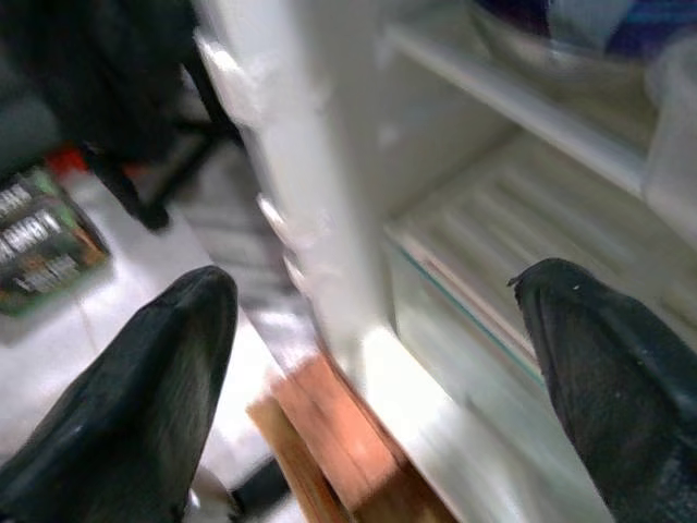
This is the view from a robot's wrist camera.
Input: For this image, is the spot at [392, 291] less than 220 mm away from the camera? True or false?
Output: false
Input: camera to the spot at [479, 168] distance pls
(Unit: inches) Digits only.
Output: 13.4
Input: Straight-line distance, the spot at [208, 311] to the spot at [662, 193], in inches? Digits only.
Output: 5.4
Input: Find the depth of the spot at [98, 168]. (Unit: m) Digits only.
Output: 0.774
